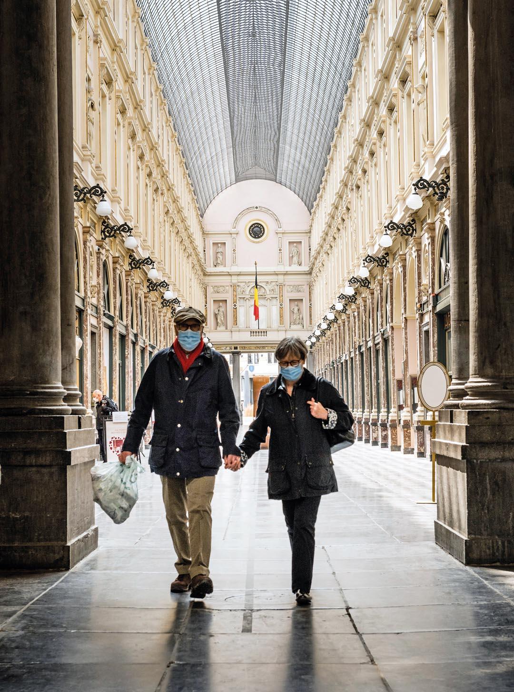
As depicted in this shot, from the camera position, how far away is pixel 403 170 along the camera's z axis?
78.7 feet

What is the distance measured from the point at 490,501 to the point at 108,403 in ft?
44.9

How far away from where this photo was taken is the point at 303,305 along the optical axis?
203ft

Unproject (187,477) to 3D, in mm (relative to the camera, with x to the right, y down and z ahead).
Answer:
(-443, 839, 5574)

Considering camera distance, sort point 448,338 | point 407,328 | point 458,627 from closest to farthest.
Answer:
1. point 458,627
2. point 448,338
3. point 407,328

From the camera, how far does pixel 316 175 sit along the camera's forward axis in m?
56.0

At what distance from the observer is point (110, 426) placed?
1508 cm

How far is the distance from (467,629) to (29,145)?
16.1 feet

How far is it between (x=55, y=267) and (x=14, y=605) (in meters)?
2.84

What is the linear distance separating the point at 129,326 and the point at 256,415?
23210 mm

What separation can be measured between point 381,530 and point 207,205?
58621 mm

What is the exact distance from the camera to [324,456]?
18.1 ft

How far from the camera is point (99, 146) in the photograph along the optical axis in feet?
75.6

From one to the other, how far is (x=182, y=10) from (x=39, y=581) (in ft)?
116

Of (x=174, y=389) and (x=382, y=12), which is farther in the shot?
(x=382, y=12)

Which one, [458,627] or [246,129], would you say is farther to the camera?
[246,129]

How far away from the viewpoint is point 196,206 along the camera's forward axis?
58.2 metres

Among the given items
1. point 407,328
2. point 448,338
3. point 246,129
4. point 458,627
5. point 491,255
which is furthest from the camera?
point 246,129

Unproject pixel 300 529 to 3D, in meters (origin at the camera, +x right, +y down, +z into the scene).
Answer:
(0.27, 1.14, 5.41)

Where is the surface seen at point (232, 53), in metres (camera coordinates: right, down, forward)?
(-1.33, -15.60, 46.53)

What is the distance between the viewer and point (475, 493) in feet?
21.3

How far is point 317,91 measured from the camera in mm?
45938
